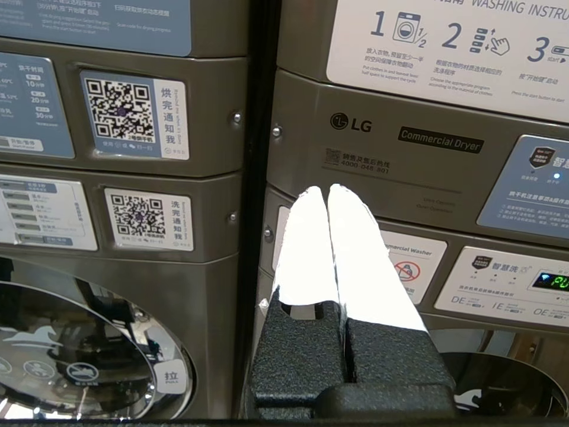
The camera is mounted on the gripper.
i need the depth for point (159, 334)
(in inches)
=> about 24in
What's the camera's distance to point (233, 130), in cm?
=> about 42cm
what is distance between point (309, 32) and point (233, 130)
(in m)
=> about 0.14m
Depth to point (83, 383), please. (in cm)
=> about 71cm
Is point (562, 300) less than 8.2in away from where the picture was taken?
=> no
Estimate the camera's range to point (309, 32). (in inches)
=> about 13in
